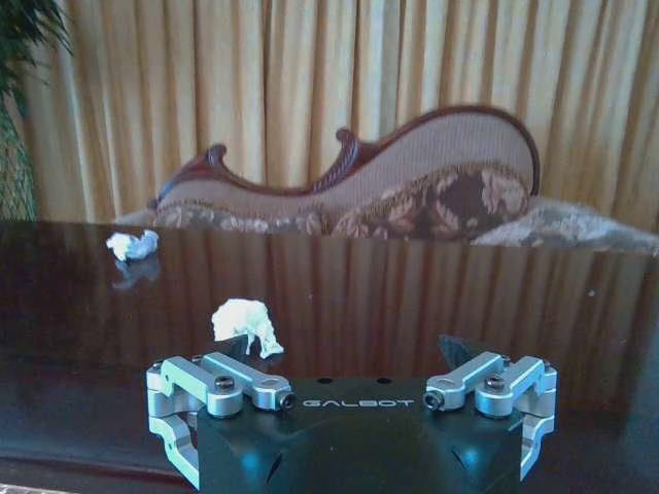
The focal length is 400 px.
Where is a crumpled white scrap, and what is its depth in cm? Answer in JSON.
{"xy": [248, 325], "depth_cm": 28.5}
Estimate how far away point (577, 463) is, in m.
0.202
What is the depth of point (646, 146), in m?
2.104
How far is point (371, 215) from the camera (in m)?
1.508
